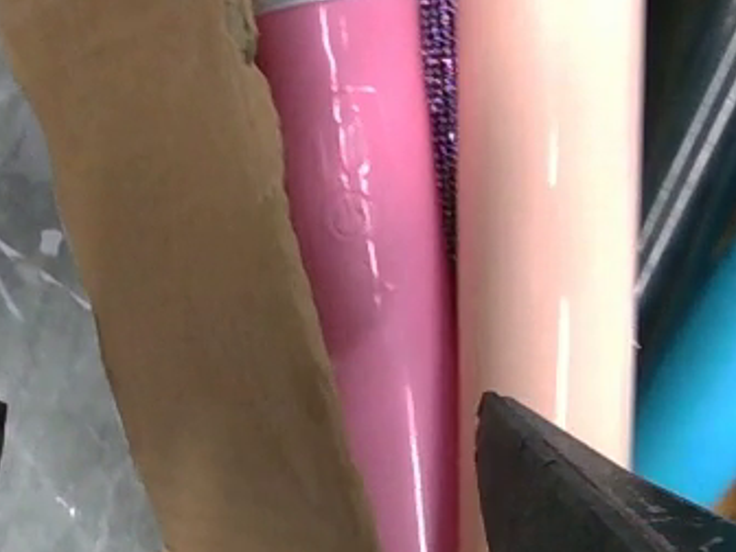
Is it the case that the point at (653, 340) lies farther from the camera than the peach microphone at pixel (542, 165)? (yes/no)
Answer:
yes
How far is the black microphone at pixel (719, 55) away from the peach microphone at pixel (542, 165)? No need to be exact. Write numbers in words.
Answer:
five centimetres
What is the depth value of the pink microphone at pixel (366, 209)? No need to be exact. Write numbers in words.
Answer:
eighteen centimetres
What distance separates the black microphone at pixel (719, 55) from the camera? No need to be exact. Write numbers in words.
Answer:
nineteen centimetres
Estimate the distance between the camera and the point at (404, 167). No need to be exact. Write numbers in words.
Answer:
eighteen centimetres
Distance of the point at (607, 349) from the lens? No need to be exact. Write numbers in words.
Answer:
eighteen centimetres
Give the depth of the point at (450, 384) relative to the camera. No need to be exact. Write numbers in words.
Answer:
nineteen centimetres
